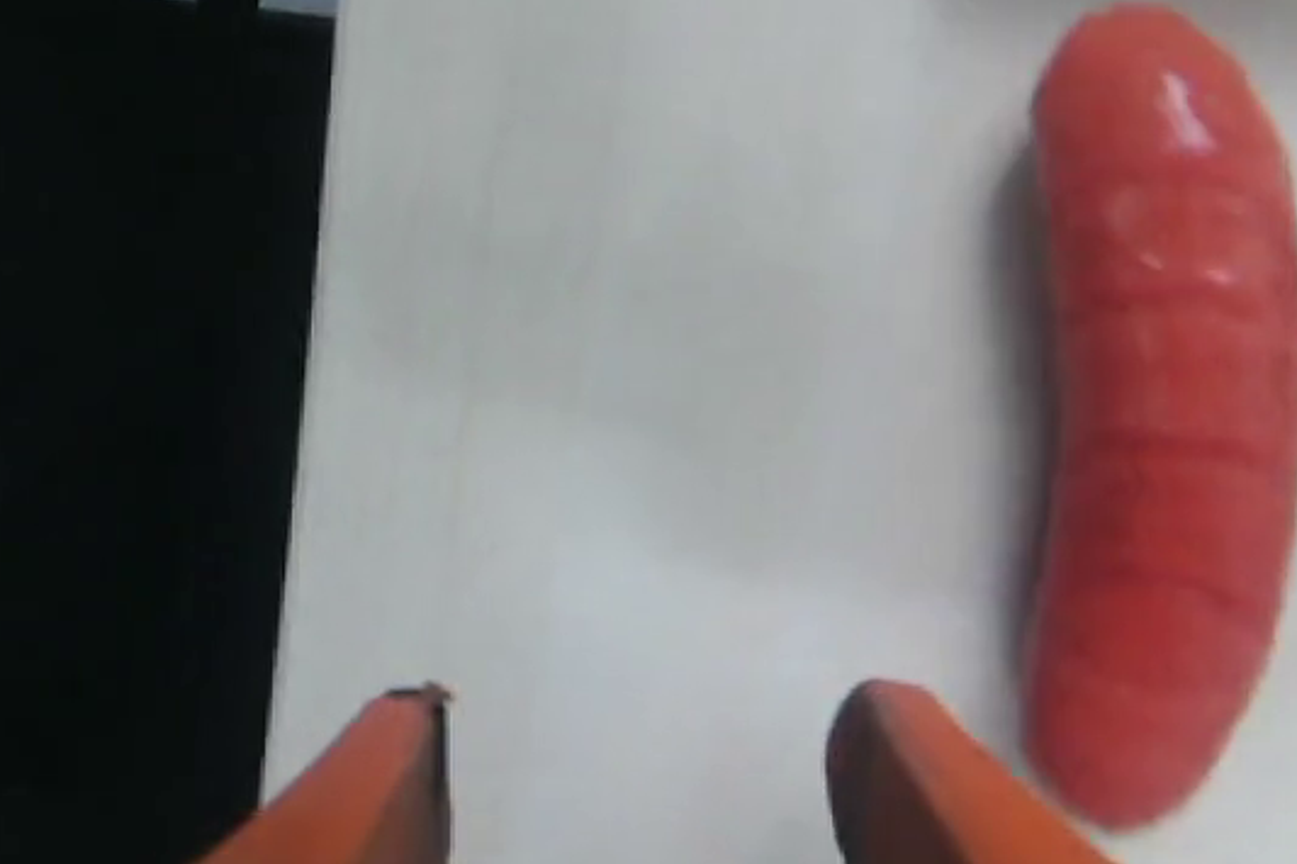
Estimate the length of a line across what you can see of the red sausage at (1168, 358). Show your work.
Physical size: about 10.2 cm
Opposite edges: (1163, 814), (1173, 14)
Apparent size = sqrt((1173 - 1163)^2 + (814 - 14)^2) = 800 px
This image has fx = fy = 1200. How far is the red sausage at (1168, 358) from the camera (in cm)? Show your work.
Depth = focal length * physical size / apparent size = 1200 * 10.2 / 800 = 15.3 cm
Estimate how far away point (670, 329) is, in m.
0.17
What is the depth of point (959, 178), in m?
0.16
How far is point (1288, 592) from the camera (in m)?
0.16
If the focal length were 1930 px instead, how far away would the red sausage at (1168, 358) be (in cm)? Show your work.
Depth = focal length * physical size / apparent size = 1930 * 10.2 / 800 = 24.6 cm
